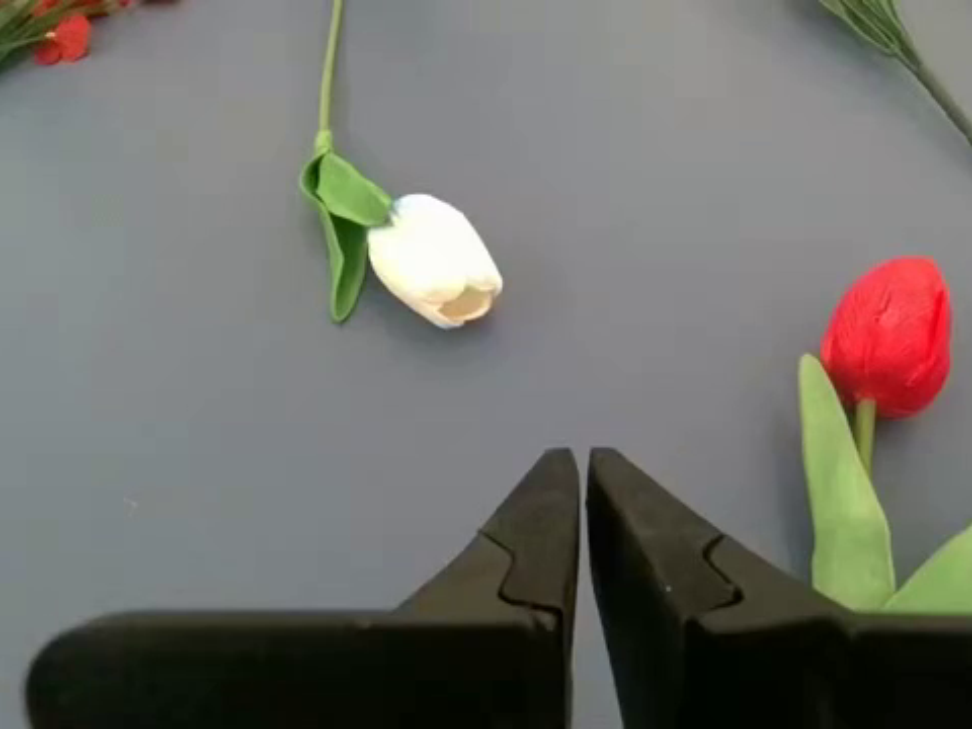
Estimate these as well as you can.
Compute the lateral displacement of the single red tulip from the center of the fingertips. Right 0.083 m.
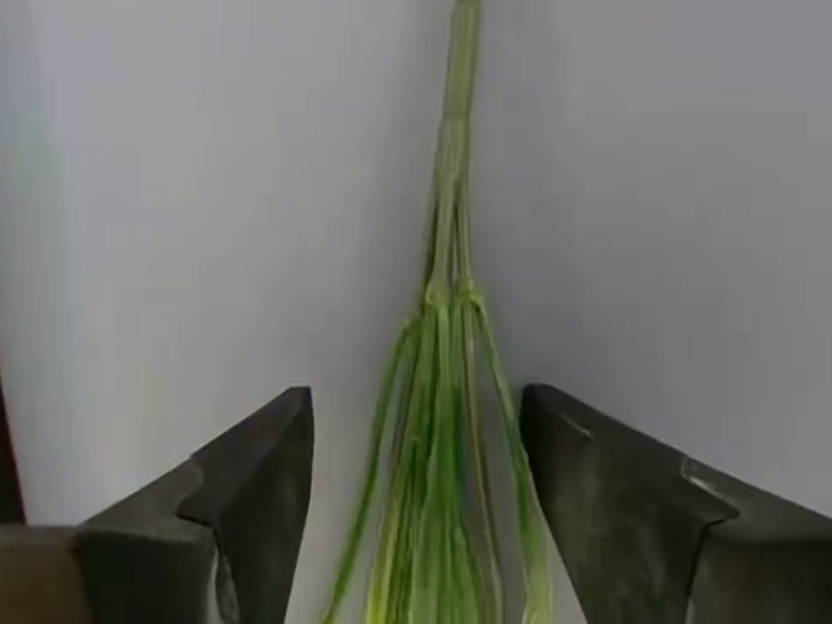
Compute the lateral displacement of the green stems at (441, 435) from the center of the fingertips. Right 0.004 m.
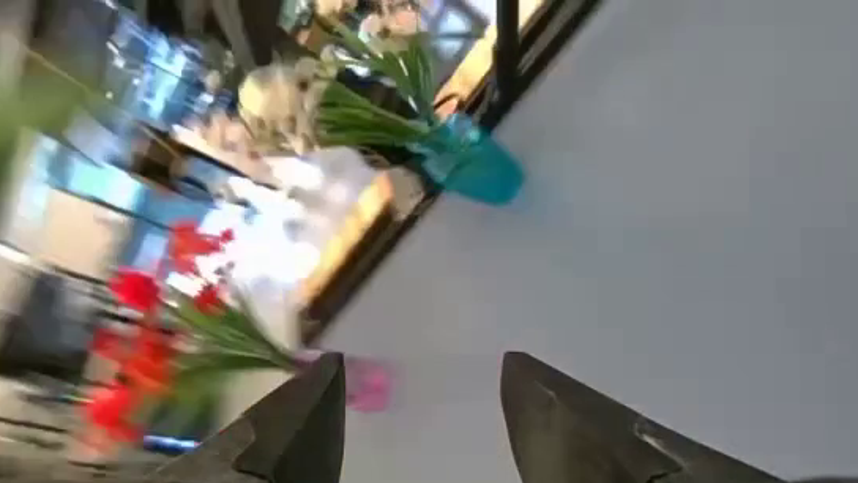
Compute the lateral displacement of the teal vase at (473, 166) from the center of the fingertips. Right 0.088 m.
